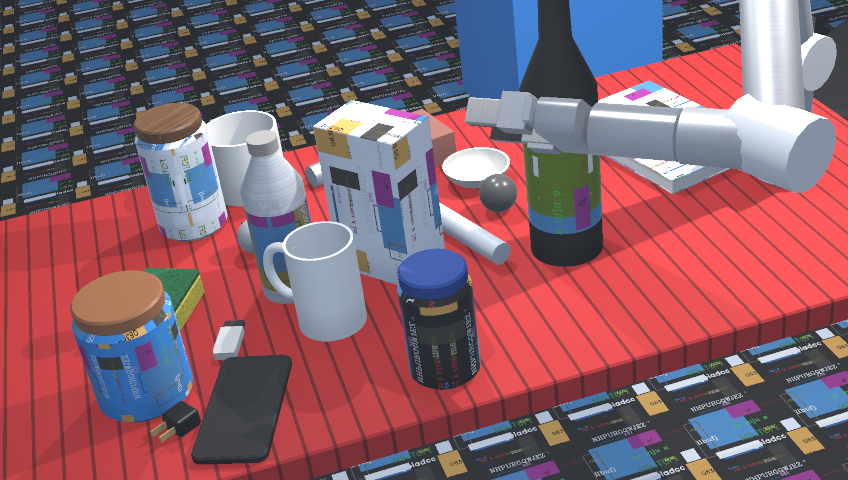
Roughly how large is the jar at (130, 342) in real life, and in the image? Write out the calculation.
Actual size ≈ 13.8 cm
Edges: (108, 274), (155, 417)
Apparent size = √((155 - 108)² + (417 - 274)²) = 151 px
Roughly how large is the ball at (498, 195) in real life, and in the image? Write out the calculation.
Actual size ≈ 4.1 cm
Edges: (498, 174), (498, 211)
Apparent size = 211 - 174 = 37 px
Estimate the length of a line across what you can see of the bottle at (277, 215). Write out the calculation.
Actual size ≈ 6.2 cm
Edges: (247, 223), (308, 209)
Apparent size = √((308 - 247)² + (223 - 209)²) = 63 px
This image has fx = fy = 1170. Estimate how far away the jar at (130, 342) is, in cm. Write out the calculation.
Depth = focal length × actual size / apparent size = 1170 × 13.8 / 151 = 106.9 cm
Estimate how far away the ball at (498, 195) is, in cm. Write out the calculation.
Depth = focal length × actual size / apparent size = 1170 × 4.1 / 37 = 129.6 cm
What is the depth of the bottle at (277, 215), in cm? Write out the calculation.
Depth = focal length × actual size / apparent size = 1170 × 6.2 / 63 = 115.1 cm
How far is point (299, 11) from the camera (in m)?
3.870
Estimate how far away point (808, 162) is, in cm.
85.5
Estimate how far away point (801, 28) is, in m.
1.187
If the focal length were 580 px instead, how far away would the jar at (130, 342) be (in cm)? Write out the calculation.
Depth = focal length × actual size / apparent size = 580 × 13.8 / 151 = 53.0 cm
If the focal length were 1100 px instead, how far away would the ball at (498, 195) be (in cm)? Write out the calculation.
Depth = focal length × actual size / apparent size = 1100 × 4.1 / 37 = 121.9 cm
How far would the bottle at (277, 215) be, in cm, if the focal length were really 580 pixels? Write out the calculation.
Depth = focal length × actual size / apparent size = 580 × 6.2 / 63 = 57.1 cm
